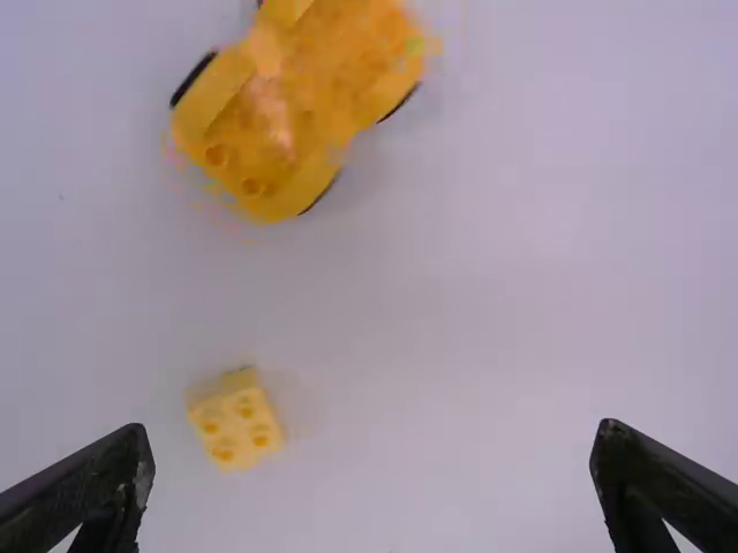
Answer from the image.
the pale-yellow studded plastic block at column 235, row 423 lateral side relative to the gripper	left
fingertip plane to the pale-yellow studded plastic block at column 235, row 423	0.081 m
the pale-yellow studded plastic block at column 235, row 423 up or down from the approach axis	down
